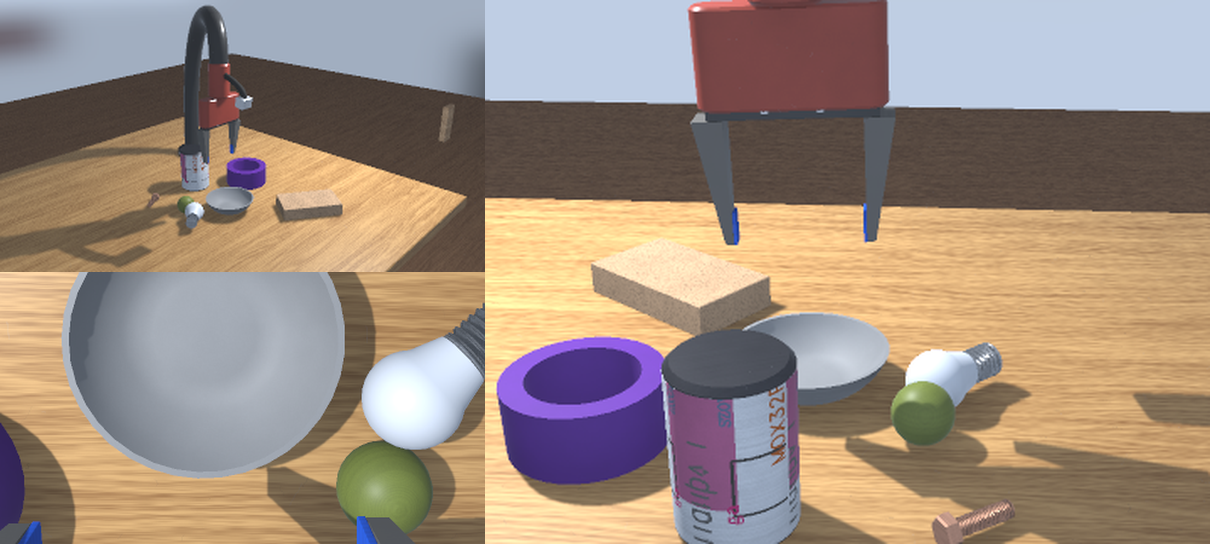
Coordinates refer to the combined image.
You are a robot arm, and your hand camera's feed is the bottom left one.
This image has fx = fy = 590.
Tool frame: the bulb near 438,379's up/down offset from the tool axis, in cm?
1.8 cm up
Is the ball near 385,485 within 3 cm of the gripper's line of approach?
No
In gripper-forward terms, how far away is the bulb near 438,379 from the tips, in cm?
9.4 cm
Left or right of the gripper: the bulb near 438,379?
Right
